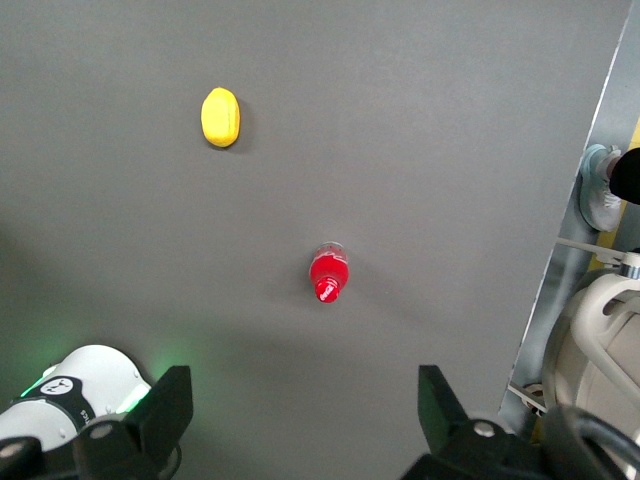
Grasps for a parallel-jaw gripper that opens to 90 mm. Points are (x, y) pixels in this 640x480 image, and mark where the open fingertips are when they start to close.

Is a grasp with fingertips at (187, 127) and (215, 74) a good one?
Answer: No

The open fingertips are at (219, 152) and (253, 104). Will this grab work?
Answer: No

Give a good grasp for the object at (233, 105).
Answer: [[204, 141], [238, 92]]

